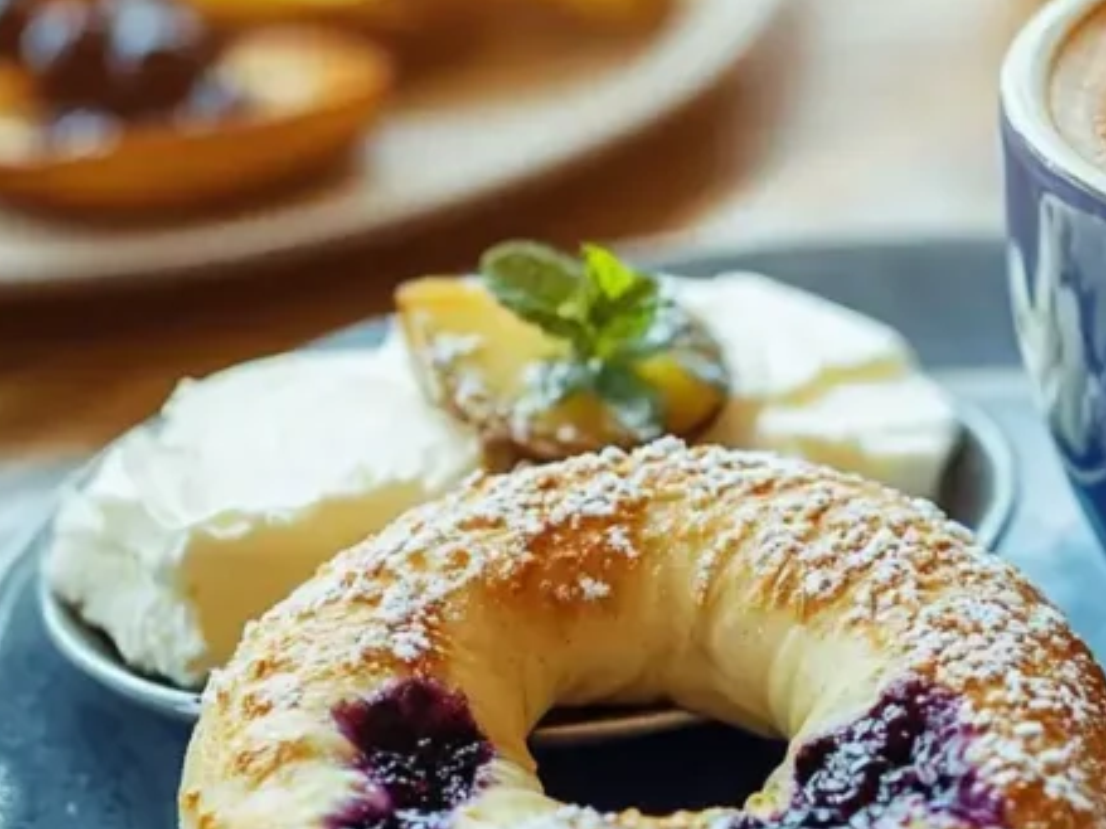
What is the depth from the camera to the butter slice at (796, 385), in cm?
60.0
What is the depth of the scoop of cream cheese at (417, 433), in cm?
58.6
